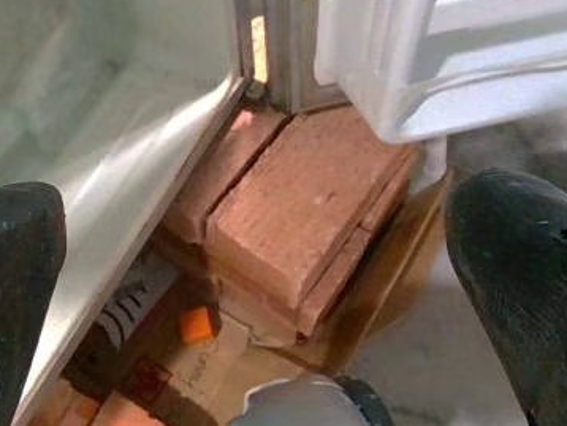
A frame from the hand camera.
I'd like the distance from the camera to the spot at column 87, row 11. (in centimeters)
approximately 46.2 centimeters

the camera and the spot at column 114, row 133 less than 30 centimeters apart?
no

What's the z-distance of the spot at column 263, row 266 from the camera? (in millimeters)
approximately 536 millimeters

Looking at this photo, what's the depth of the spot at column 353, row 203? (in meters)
approximately 0.547 meters

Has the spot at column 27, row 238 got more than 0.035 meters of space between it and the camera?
yes

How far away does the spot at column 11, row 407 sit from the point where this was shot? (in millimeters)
approximately 83 millimeters

